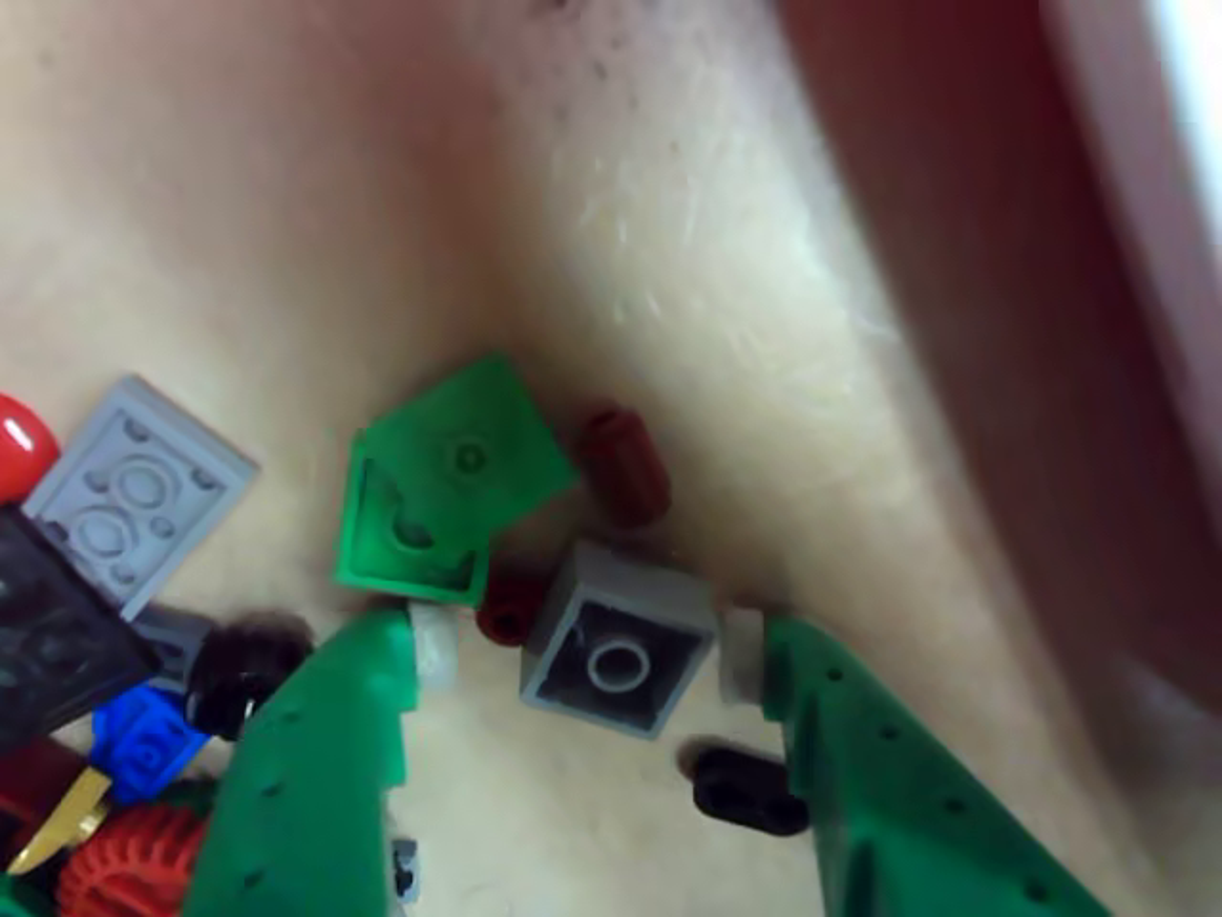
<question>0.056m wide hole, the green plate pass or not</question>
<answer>Yep</answer>
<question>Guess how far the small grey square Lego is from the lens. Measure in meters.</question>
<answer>Around 0.11m</answer>
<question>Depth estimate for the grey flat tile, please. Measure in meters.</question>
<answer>Around 0.11m</answer>
